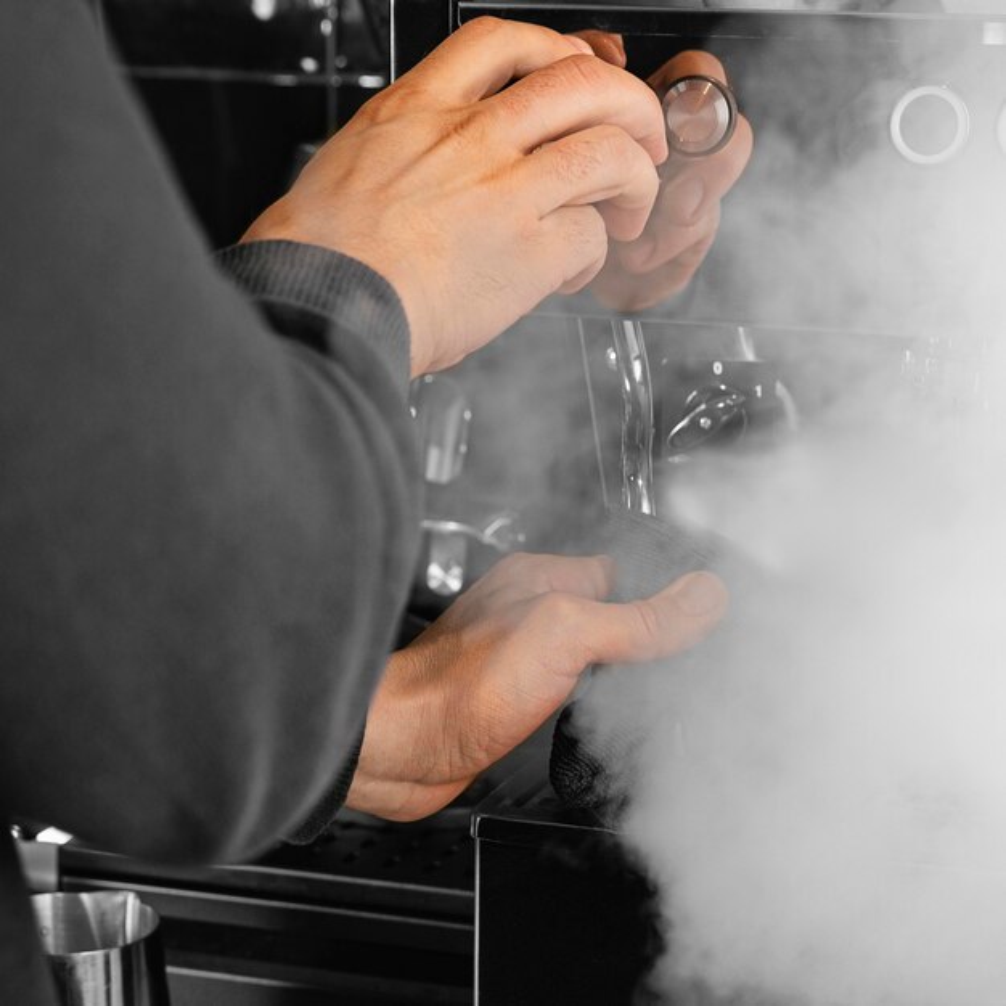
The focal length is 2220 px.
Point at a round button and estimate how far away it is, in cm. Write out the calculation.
Location: (929, 124)
Endpoints: (899, 153), (958, 97)
Apparent span = sqrt((958 - 899)^2 + (153 - 97)^2) = 81 px
Physical span ≈ 4.0 cm
Distance from the camera = focal length * physical span / apparent span = 2220 * 4.0 / 81 = 109.6 cm
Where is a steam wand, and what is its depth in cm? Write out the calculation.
Location: (635, 415)
Endpoints: (629, 318), (642, 513)
Apparent span = sqrt((642 - 629)^2 + (513 - 318)^2) = 195 px
Physical span ≈ 11.3 cm
Distance from the camera = focal length * physical span / apparent span = 2220 * 11.3 / 195 = 128.6 cm
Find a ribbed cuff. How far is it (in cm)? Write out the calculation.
Location: (325, 291)
Endpoints: (232, 245), (408, 333)
Apparent span = sqrt((408 - 232)^2 + (333 - 245)^2) = 197 px
Physical span ≈ 7.5 cm
Distance from the camera = focal length * physical span / apparent span = 2220 * 7.5 / 197 = 84.5 cm
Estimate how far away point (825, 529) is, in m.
1.255
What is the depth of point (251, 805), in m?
0.808
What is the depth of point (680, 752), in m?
1.174
